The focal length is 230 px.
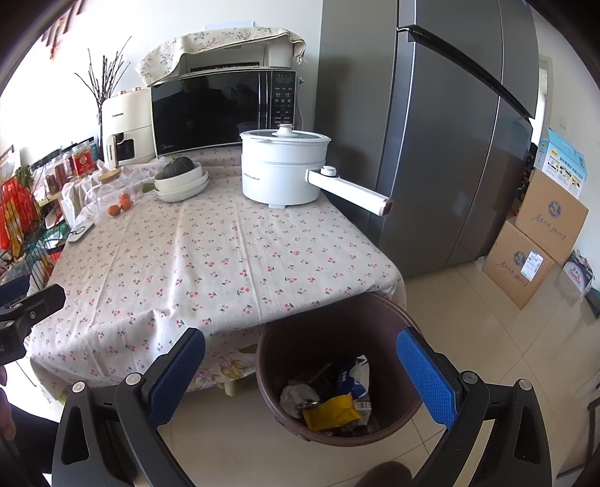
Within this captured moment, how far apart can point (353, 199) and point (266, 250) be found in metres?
0.202

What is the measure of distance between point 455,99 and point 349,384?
0.743 m

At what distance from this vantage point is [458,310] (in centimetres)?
71.9

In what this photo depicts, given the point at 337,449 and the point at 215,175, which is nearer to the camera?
the point at 337,449

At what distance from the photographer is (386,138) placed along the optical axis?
0.497 metres

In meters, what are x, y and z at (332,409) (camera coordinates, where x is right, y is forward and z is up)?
(0.060, 0.378, -0.280)

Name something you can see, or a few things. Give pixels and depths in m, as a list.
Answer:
- fridge (443, 131): 0.443 m
- brown round bin (379, 326): 0.406 m

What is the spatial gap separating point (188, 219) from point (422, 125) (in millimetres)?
604

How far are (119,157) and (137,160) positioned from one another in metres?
0.076

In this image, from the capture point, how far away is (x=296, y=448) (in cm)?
40.0

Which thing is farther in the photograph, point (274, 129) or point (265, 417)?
point (274, 129)

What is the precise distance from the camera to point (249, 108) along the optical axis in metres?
0.574

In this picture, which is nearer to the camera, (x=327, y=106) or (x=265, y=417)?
(x=265, y=417)

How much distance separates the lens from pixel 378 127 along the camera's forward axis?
1.670 ft

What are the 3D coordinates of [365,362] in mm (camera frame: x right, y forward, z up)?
(138, 450, -212)

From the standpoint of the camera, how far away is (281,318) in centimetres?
34.1

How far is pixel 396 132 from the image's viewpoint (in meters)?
0.454

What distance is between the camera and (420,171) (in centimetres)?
50.8
